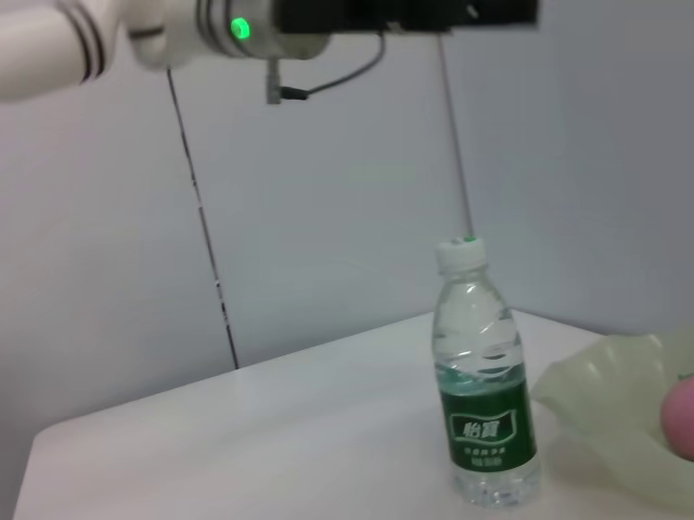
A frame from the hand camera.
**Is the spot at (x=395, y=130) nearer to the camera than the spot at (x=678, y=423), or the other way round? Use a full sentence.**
In this photo, of the spot at (x=678, y=423) and the spot at (x=395, y=130), the one closer to the camera is the spot at (x=678, y=423).

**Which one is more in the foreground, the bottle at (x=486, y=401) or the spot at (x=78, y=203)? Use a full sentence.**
Comparing how far the bottle at (x=486, y=401) and the spot at (x=78, y=203) are from the camera, the nearer is the bottle at (x=486, y=401).

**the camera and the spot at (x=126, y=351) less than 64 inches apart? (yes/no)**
yes

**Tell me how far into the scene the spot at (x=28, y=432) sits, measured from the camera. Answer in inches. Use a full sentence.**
The spot at (x=28, y=432) is at a depth of 30.6 inches.

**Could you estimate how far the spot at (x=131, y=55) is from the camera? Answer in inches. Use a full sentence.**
The camera is separated from the spot at (x=131, y=55) by 30.6 inches.

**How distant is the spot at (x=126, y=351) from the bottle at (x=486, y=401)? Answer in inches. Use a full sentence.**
The real-world distance between the bottle at (x=486, y=401) and the spot at (x=126, y=351) is approximately 21.0 inches.

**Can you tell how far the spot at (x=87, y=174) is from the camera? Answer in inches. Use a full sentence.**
The spot at (x=87, y=174) has a depth from the camera of 30.5 inches.

